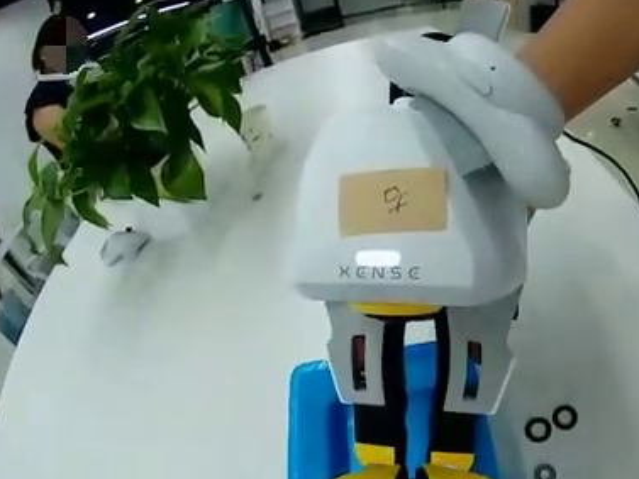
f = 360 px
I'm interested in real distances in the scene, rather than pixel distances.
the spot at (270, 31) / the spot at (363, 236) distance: 633.4 centimetres
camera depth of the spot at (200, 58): 42.0 centimetres
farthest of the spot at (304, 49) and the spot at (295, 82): The spot at (304, 49)
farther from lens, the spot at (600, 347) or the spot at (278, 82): The spot at (278, 82)
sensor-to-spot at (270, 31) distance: 526.4 centimetres
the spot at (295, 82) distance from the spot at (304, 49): 408.8 centimetres
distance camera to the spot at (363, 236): 8.2 centimetres
